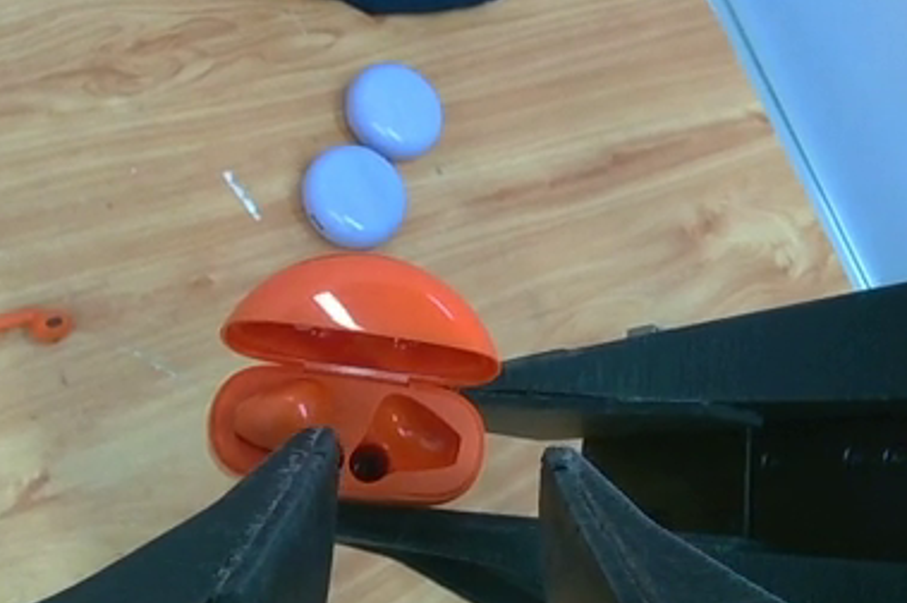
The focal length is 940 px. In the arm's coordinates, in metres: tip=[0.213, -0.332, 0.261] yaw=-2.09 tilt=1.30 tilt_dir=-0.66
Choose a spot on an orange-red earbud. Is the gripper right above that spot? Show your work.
Orange-red earbud: at (290, 407)
Going straight down, the gripper lands at: (398, 478)
Gap right in the picture ≈ -0.019 m
Gap up in the picture ≈ 0.010 m
Picture right, in the arm's axes = (cos(yaw), sin(yaw)) = (cos(-2.09), sin(-2.09)) = (-0.496, -0.868)
Picture up, in the arm's axes = (-sin(yaw), cos(yaw)) = (0.868, -0.496)
Move = gap right × picture right + gap up × picture up = -0.019 × (-0.496, -0.868) + 0.010 × (0.868, -0.496) = (0.018, 0.012) m
Target = tip + move = (0.213, -0.332) + (0.018, 0.012) = (0.231, -0.320) m
Length of the move = √(0.018² + 0.012²) = 0.022 m
Lined up (within 0.02 m)? 0.022 ≥ 0.02, so no
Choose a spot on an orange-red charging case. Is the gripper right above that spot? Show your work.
Orange-red charging case: at (364, 343)
Going straight down, the gripper lands at: (398, 478)
Gap right in the picture ≈ -0.011 m
Gap up in the picture ≈ 0.019 m
Picture right, in the arm's axes = (cos(yaw), sin(yaw)) = (cos(-2.09), sin(-2.09)) = (-0.496, -0.868)
Picture up, in the arm's axes = (-sin(yaw), cos(yaw)) = (0.868, -0.496)
Move = gap right × picture right + gap up × picture up = -0.011 × (-0.496, -0.868) + 0.019 × (0.868, -0.496) = (0.022, 0.000) m
Target = tip + move = (0.213, -0.332) + (0.022, 0.000) = (0.235, -0.332) m
Length of the move = √(0.022² + 0.000²) = 0.022 m
Lined up (within 0.02 m)? 0.022 ≥ 0.02, so no
